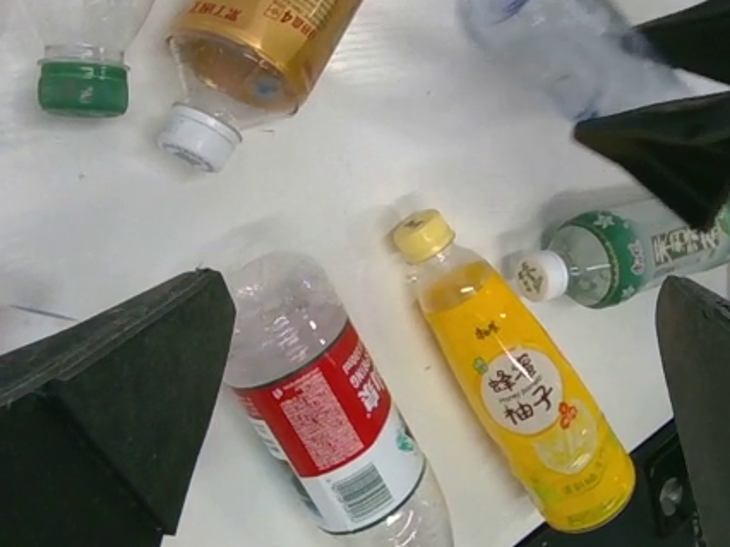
Query: If I widen the canvas only on the side where the white cap at [199, 138] lies relative to the gripper, do I extend the left or right edge?
A. left B. right
Result: A. left
Query: If things can only be pushed rightward in the camera's view, which of the bottle at [526, 395] or the white cap at [199, 138] should be pushed to widen the gap between them?
A. the bottle B. the white cap
Result: A. the bottle
Query: Would moving the bottle at [526, 395] rightward in the camera view bring it horizontally closer to the green cap at [83, 90]?
A. no B. yes
Result: A. no
Query: If the yellow cap at [420, 235] were nudged slightly to the right in the image, would the gap between it and the green cap at [83, 90] in the photo shrink?
A. no B. yes
Result: A. no
Query: Which is nearer to bumping into the top border of the picture: the yellow cap at [420, 235] or the white cap at [199, 138]?
A. the white cap B. the yellow cap
Result: A. the white cap
